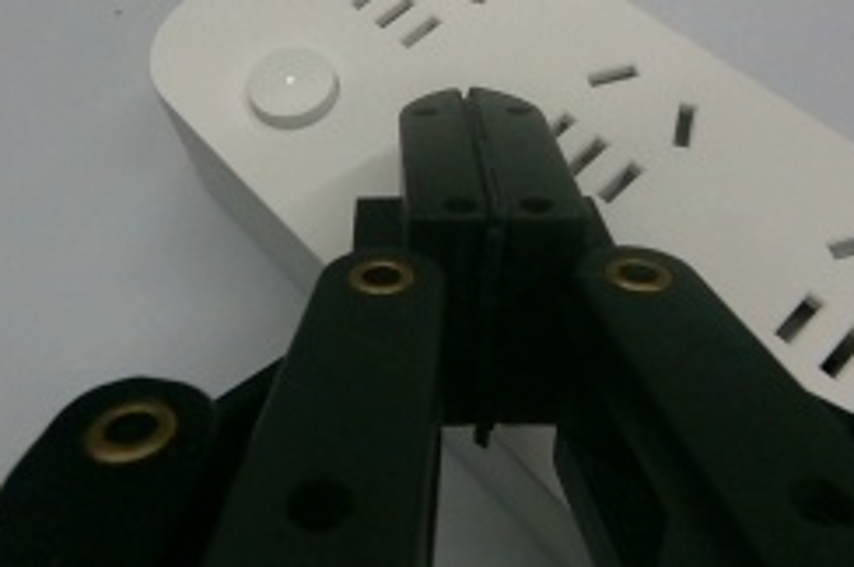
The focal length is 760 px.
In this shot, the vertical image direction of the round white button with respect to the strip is up.
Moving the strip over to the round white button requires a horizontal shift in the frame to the left.
